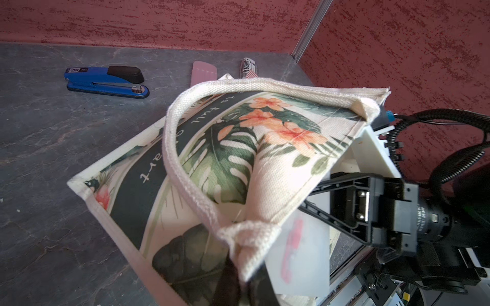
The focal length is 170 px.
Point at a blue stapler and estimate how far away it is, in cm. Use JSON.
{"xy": [116, 80], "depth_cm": 38.2}
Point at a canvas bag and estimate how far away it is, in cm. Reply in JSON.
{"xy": [283, 155], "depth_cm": 10.5}
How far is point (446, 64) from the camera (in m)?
0.469
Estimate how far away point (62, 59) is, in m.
0.411
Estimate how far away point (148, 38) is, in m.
0.529
